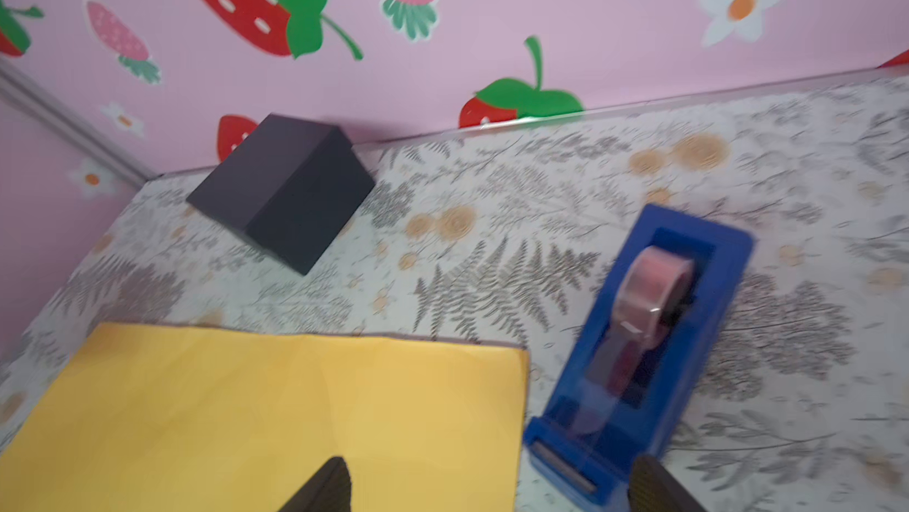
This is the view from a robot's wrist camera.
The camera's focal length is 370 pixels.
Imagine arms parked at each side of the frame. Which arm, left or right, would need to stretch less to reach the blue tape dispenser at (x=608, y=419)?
right
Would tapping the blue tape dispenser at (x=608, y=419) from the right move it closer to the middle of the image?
yes
